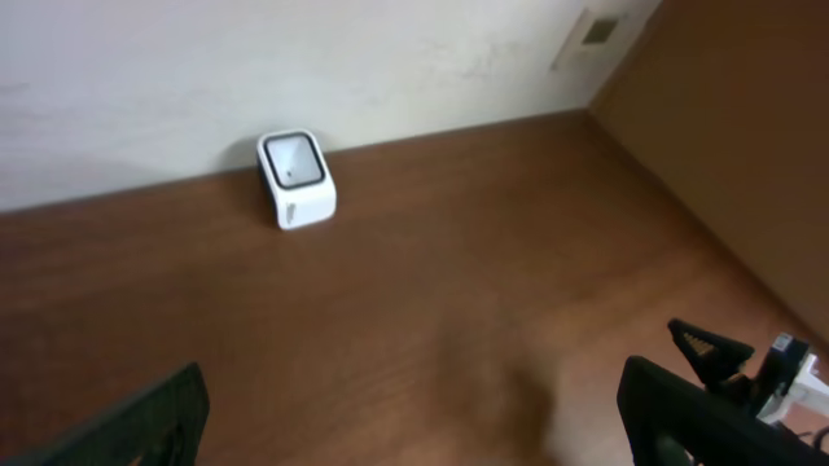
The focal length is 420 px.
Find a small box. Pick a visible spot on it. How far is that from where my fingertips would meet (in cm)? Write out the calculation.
Where the fingertips would meet: pixel (411, 382), depth: about 9.5 cm
Small box: pixel (292, 162), depth: about 60.7 cm
Ahead = object depth - fingertip depth = 60.7 - 9.5 = 51.2 cm
Right of the fingertips: about -17.8 cm
Down from the fingertips: about -13.7 cm
Straight-line distance = sqrt(ahead^2 + right^2 + down^2) = sqrt(51.2^2 + (-17.8)^2 + (-13.7)^2) = 55.9 cm
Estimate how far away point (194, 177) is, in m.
0.642
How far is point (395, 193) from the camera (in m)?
0.733
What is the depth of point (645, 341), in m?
0.685
